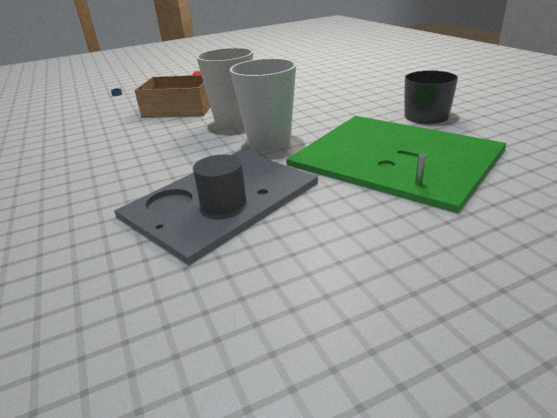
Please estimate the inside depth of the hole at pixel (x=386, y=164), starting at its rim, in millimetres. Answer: About 4 millimeters.
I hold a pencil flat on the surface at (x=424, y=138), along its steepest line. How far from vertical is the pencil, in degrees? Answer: About 90°.
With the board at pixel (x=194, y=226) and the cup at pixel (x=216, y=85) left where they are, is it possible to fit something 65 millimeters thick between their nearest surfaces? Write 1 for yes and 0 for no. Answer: 1
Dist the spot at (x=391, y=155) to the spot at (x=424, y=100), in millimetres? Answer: About 136 millimeters.
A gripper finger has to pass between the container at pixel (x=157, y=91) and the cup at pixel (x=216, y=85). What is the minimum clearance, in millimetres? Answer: About 33 millimeters.
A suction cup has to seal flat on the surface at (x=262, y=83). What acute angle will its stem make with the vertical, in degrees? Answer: About 83°.
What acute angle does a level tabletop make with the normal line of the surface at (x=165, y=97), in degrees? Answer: About 0°.
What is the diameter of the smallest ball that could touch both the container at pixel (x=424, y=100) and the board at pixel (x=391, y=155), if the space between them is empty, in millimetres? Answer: About 33 millimeters.
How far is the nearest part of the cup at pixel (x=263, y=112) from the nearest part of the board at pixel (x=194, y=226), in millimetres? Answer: About 22 millimeters.
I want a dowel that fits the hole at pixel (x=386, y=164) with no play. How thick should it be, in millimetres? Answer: About 20 millimeters.
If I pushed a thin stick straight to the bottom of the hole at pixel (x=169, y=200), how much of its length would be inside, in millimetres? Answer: About 7 millimeters.
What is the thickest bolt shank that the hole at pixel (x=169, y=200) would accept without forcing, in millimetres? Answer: About 51 millimeters.
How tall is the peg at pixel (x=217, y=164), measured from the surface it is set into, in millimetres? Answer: About 44 millimeters.
